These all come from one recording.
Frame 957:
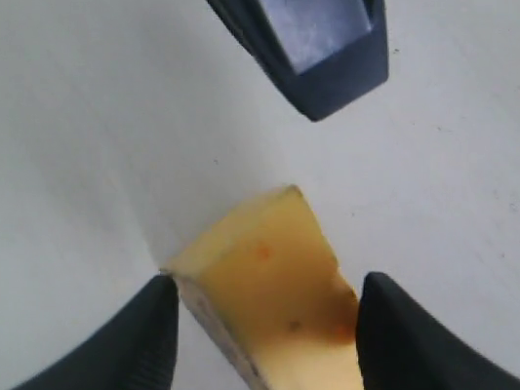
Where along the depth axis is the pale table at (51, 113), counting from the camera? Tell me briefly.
Close to 16.4cm.
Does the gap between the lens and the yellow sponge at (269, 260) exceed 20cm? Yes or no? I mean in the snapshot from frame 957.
No.
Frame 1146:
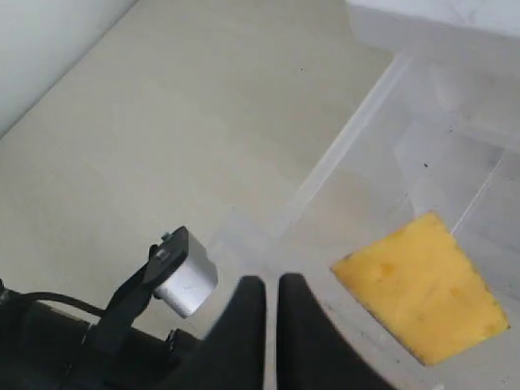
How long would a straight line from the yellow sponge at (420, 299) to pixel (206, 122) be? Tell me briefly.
39.9cm
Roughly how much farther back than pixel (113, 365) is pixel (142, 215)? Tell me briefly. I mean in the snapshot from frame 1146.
26.0cm, approximately.
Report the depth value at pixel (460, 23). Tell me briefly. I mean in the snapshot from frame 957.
Around 19.0cm.
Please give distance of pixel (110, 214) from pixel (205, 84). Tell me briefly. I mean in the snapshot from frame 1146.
Approximately 18.0cm.
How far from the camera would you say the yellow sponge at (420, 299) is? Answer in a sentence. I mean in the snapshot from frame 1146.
It's roughly 15.0cm from the lens.
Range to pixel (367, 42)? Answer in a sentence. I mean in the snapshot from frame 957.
The depth is 9.3cm.
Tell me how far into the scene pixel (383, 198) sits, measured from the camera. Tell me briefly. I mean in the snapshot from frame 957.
Depth: 16.0cm.
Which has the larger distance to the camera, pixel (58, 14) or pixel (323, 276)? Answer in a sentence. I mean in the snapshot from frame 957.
I think pixel (58, 14).
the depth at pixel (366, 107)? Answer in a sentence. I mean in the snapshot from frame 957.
I'd say 17.3cm.
